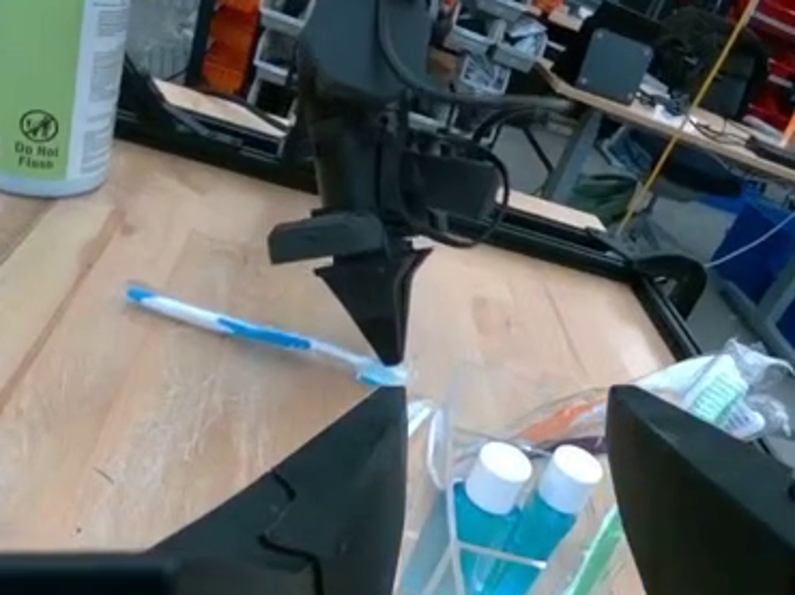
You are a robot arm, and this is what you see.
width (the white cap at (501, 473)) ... 2.0 cm
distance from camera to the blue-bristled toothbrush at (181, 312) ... 44.3 cm
